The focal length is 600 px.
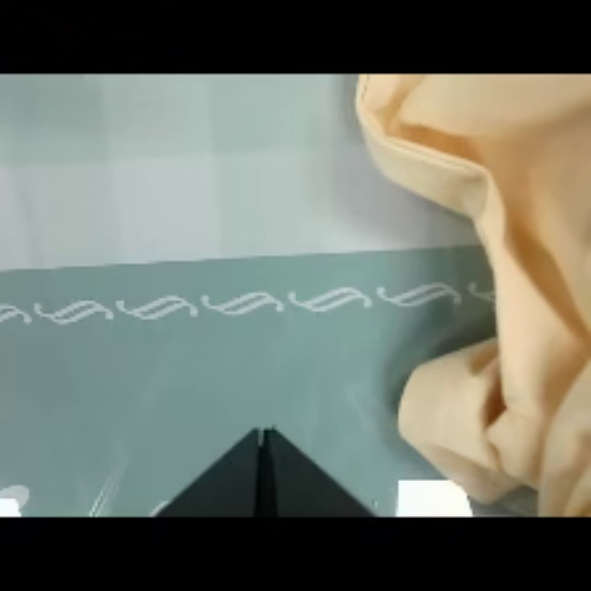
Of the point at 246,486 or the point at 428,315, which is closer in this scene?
the point at 246,486

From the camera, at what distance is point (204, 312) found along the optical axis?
0.824ft

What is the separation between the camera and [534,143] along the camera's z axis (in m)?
0.207

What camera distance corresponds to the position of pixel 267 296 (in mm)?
248

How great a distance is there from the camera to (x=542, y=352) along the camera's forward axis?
0.223 meters

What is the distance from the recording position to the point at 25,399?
271mm

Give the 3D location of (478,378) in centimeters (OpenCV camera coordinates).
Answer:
(8.8, 2.0, 23.9)

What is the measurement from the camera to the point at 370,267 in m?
0.241

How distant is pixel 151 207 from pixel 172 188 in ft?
0.037

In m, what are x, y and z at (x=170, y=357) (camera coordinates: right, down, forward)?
(-0.037, 0.012, 0.259)

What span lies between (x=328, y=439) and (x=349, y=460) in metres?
0.015

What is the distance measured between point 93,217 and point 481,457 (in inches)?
7.34

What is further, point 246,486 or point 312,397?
point 312,397

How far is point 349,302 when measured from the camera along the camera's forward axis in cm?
24.7

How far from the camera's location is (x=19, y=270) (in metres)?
0.248

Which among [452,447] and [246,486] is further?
[452,447]

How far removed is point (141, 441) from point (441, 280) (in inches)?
5.89

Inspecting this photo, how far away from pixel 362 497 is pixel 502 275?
124 mm

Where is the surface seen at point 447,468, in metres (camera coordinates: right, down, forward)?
(0.085, 0.062, 0.270)

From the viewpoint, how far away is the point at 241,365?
0.260m

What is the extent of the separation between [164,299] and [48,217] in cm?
5.5
